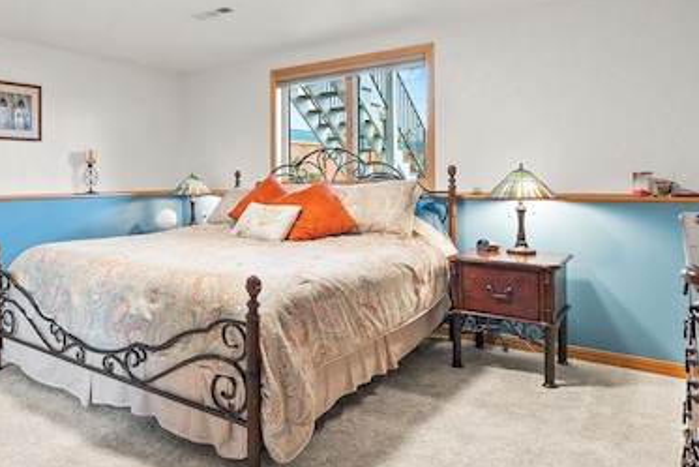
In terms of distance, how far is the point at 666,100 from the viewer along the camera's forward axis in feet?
11.4

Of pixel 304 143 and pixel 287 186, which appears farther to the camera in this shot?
pixel 304 143

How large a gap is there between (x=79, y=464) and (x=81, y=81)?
11.3 ft

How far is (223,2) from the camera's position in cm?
336

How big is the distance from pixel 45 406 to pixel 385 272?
1.80 m

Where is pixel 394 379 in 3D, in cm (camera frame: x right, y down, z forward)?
(22, 79, 318)

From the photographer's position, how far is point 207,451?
2.26 m

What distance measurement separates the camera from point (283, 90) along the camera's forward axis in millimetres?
4832

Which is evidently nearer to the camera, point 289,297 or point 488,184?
point 289,297

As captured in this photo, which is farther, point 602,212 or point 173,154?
point 173,154

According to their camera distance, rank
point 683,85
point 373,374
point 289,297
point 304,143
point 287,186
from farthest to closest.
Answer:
point 304,143 → point 287,186 → point 683,85 → point 373,374 → point 289,297

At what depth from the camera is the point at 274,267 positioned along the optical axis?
2526 millimetres

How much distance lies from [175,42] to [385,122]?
2253mm

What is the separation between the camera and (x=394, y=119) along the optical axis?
18.2 ft

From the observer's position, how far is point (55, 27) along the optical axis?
359 centimetres

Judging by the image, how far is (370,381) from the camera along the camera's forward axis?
2995mm

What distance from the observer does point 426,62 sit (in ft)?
13.5

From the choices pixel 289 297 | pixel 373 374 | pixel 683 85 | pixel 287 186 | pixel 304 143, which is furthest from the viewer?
pixel 304 143

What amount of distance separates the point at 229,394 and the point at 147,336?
0.47 m

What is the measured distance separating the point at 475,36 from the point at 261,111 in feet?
6.32

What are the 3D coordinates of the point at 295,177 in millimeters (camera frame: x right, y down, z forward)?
(-491, -500, 4742)

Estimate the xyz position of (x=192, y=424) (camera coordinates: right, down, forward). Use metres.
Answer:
(-0.65, 0.77, 2.22)

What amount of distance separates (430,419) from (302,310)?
0.91m
